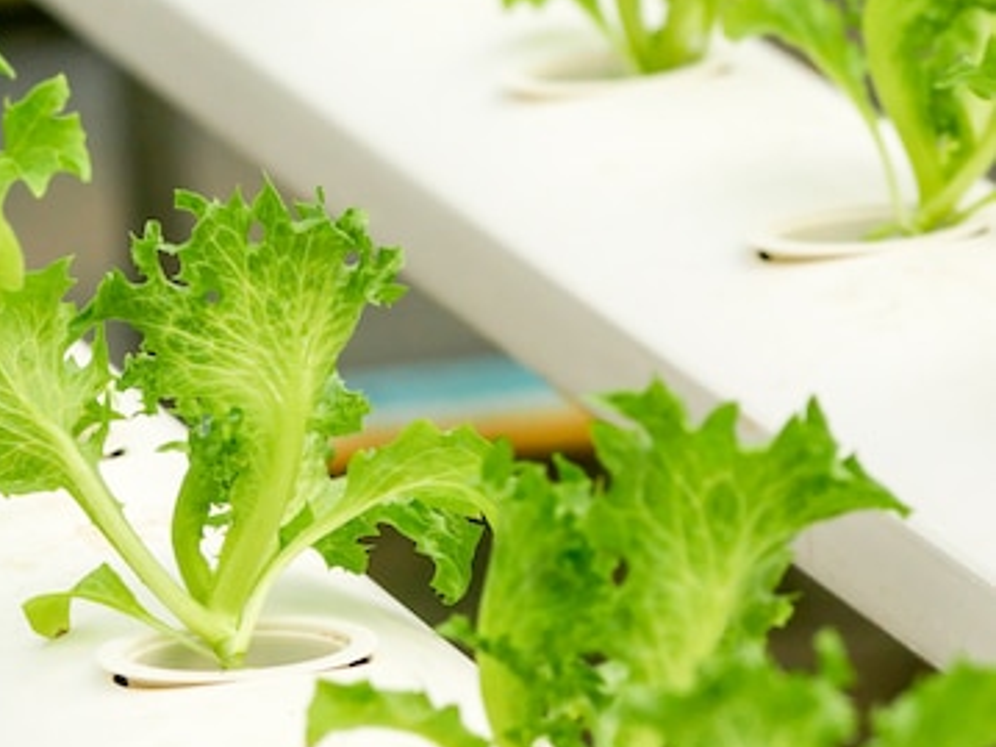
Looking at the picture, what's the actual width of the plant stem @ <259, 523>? about 0.9 centimeters
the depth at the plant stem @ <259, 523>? about 90.1 centimeters
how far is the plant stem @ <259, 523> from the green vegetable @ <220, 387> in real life about 2.9 centimeters
